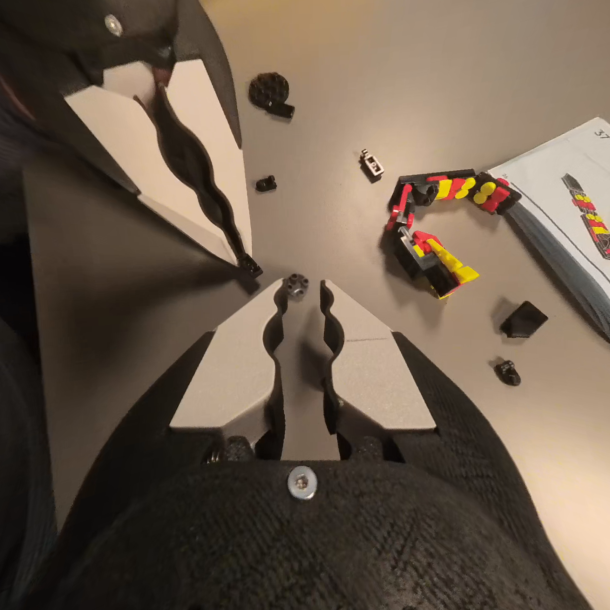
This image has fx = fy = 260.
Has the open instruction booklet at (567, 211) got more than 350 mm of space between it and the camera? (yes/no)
No

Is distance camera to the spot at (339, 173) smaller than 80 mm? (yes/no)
No

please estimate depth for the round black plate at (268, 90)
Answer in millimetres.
200 mm

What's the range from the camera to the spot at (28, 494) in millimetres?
178 mm

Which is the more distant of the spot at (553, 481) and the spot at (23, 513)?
The spot at (23, 513)

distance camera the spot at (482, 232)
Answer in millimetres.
173 mm

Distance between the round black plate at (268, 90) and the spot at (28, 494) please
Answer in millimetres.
343 mm

